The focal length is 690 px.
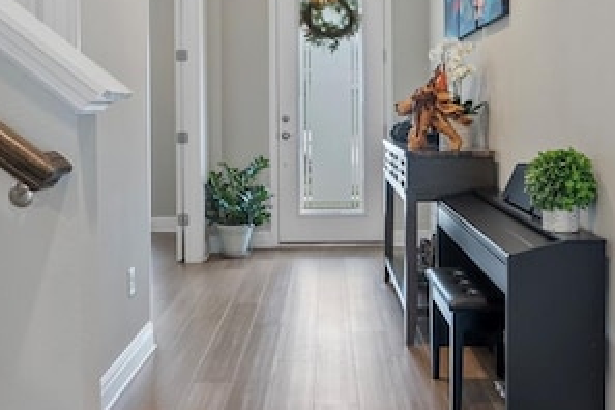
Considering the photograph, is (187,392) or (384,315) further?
(384,315)

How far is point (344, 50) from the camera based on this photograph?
5.42 m

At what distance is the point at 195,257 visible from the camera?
204 inches

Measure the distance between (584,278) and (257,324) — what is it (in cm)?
206

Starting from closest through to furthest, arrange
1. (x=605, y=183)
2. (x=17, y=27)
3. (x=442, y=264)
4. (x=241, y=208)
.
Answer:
(x=17, y=27) → (x=605, y=183) → (x=442, y=264) → (x=241, y=208)

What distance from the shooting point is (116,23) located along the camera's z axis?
111 inches

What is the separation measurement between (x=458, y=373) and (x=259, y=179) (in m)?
3.37

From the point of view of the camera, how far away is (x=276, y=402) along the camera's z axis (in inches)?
108

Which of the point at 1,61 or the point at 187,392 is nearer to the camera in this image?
the point at 1,61

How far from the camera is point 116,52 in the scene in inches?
111

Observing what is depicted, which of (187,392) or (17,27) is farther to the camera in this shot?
(187,392)

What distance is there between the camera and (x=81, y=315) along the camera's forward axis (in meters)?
1.43

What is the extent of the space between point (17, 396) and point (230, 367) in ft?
5.68

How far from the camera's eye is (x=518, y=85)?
9.45 ft

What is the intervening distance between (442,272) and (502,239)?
2.59 ft

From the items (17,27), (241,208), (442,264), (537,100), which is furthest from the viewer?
(241,208)

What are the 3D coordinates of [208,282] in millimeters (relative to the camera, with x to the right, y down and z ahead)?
(-636, 485, 4605)

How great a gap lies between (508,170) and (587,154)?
1.03m

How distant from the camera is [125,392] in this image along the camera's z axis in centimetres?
289

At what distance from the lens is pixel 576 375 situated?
1999 millimetres

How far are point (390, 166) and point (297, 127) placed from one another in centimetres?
138

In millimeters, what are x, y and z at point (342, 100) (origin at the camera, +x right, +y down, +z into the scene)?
(290, -851, 5471)

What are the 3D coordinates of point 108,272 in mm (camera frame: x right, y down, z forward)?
(-767, 249, 2767)
